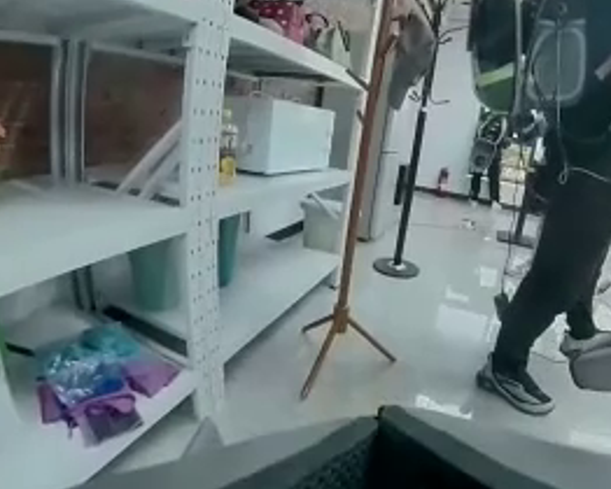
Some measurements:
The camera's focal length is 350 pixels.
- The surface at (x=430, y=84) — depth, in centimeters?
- 177 cm
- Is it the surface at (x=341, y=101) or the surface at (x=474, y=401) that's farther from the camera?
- the surface at (x=341, y=101)
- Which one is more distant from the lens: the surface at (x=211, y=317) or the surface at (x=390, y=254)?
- the surface at (x=390, y=254)
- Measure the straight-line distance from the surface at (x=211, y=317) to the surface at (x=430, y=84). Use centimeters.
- 166 cm
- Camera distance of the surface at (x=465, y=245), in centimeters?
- 272 cm
